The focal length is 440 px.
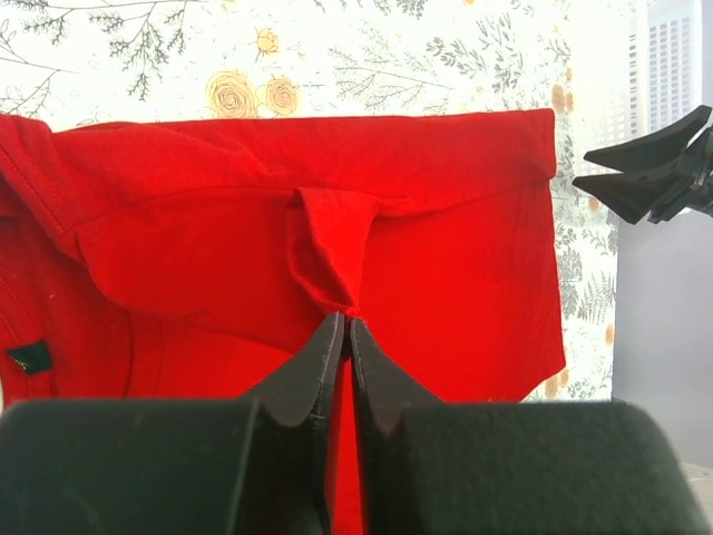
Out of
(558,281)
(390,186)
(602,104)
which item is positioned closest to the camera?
(390,186)

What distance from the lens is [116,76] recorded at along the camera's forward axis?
254 millimetres

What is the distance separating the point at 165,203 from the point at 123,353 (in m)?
0.093

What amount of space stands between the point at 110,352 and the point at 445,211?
325 mm

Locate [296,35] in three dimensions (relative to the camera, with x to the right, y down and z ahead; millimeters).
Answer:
(-39, -181, 332)

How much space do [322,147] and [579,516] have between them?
337mm

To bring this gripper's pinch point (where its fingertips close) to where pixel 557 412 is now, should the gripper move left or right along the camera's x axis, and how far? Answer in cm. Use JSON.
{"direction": "right", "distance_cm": 1.7}

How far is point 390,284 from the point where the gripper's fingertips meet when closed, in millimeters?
254

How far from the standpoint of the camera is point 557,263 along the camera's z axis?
616 mm

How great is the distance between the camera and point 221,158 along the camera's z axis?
27.6 cm

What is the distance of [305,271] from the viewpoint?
0.240 meters

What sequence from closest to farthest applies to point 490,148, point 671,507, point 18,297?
point 671,507 < point 18,297 < point 490,148

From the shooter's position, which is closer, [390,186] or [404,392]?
[404,392]

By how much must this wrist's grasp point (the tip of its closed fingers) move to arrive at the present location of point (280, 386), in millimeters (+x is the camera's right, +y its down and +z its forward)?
(-12, 4, -65)

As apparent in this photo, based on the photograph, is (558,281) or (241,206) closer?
(241,206)

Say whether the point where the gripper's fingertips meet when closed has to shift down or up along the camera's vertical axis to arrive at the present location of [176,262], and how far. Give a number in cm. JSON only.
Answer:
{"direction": "up", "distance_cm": 2.3}

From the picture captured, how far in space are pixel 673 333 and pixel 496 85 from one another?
1.805ft

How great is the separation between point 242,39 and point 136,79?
8.3cm

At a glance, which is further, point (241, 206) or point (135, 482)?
point (241, 206)

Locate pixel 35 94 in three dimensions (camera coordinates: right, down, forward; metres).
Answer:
(-0.166, -0.094, 0.229)

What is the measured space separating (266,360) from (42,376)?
0.134 metres

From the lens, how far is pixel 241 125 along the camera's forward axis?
0.300 meters

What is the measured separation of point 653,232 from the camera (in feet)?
2.454

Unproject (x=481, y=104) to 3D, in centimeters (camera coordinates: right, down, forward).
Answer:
(15.1, -18.8, 48.9)

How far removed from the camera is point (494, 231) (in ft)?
1.659

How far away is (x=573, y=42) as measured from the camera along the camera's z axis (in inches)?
24.53

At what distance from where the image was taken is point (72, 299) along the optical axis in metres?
0.239
